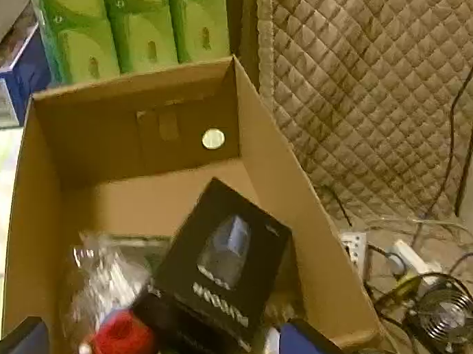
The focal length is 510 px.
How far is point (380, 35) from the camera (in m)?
0.718
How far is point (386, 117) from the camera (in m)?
0.797
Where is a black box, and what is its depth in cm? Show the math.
Position in the image: (205, 298)
Endpoints: (169, 248), (263, 308)
Apparent size = sqrt((263 - 169)^2 + (308 - 248)^2) = 112 px
Actual size ≈ 7.8 cm
Distance = focal length * actual size / apparent size = 510 * 7.8 / 112 = 35.5 cm
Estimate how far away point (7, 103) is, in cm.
67.0
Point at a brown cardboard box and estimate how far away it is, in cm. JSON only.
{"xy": [114, 156], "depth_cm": 55.4}
